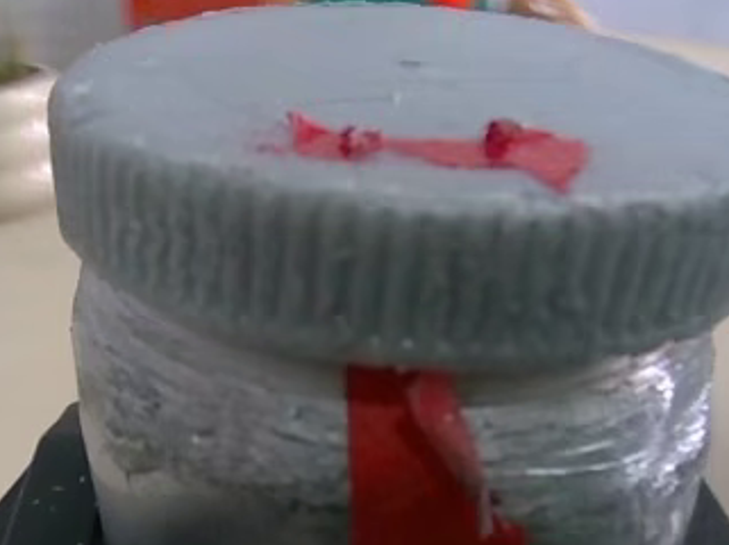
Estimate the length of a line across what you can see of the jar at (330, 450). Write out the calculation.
True span ~ 4.2 cm
Opposite edges: (89, 450), (705, 450)
Span in pixels = 705 - 89 = 616 px
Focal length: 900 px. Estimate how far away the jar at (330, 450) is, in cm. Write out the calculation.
Depth = focal length * true span / span in pixels = 900 * 4.2 / 616 = 6.1 cm
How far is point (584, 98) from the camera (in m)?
0.064
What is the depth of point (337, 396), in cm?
5.3
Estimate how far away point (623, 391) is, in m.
0.056
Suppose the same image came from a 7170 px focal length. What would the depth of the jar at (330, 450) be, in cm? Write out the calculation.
Depth = focal length * true span / span in pixels = 7170 * 4.2 / 616 = 48.9 cm
